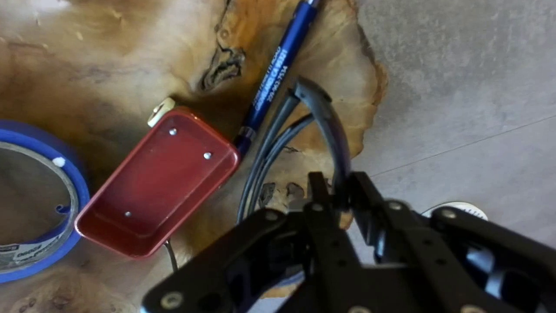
- So how far is the blue pen located at x=278, y=70 from pixel x=280, y=176 in cm? Leave out the unit.
= 7.4
- What's the additional depth of pixel x=70, y=261 compared with the blue pen located at x=278, y=70 in cm? Leave out the unit.
= 3.1
- Which one is deeper in the image, pixel x=99, y=207 or pixel x=197, y=21?
= pixel x=99, y=207
- What's farther from the viewpoint: pixel x=133, y=180 or pixel x=280, y=176?
= pixel x=280, y=176
- If I'm looking through this camera, how far away is pixel x=254, y=119 in cm? Leave out the unit.
= 20.7
- What distance is there between pixel x=133, y=180 and pixel x=70, y=261 in cm? Leave out the unit.
= 8.4
